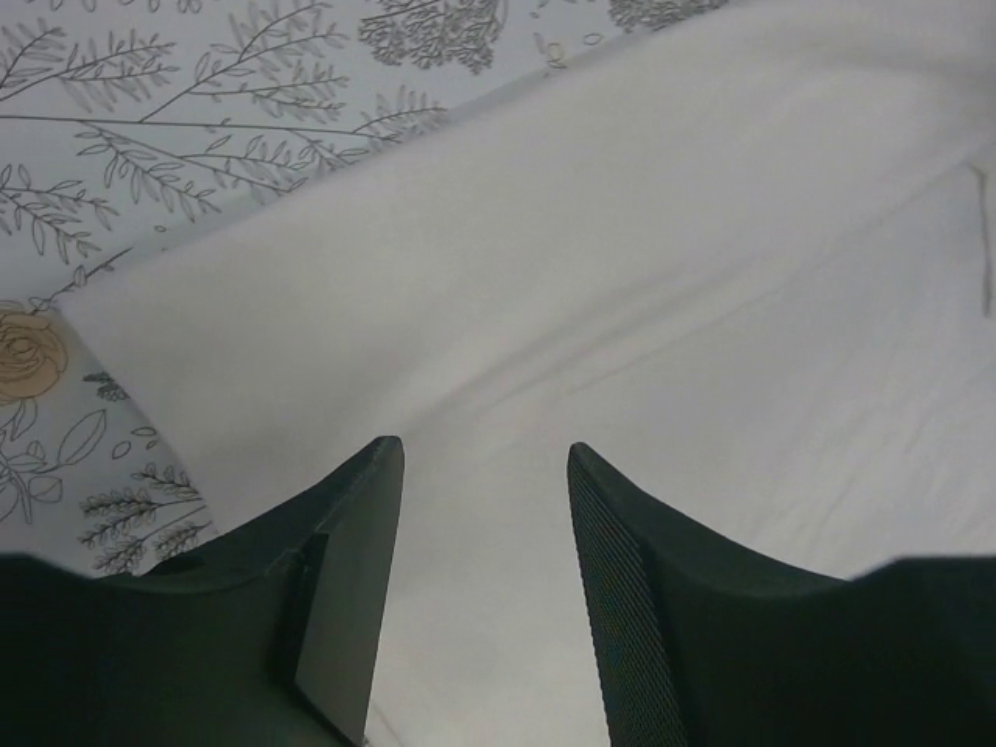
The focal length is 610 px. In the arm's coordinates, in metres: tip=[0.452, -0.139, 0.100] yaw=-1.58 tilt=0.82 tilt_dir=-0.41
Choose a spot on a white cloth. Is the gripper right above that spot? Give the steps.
White cloth: pixel (701, 265)
Where the gripper would land: (399, 401)
Error right in the picture ≈ 0.130 m
Error up in the picture ≈ 0.052 m
Picture right, in the arm's axes = (cos(yaw), sin(yaw)) = (cos(-1.58), sin(-1.58)) = (-0.009, -1.000)
Picture up, in the arm's axes = (-sin(yaw), cos(yaw)) = (1.000, -0.009)
Move = error right * picture right + error up * picture up = 0.130 * (-0.009, -1.000) + 0.052 * (1.000, -0.009) = (0.051, -0.130) m
New position = tip + move = (0.452, -0.139) + (0.051, -0.130) = (0.503, -0.269) m
Length of the move = sqrt(0.051^2 + (-0.130)^2) = 0.140 m
Lined up (within 0.02 m)? 0.140 >= 0.02, so no
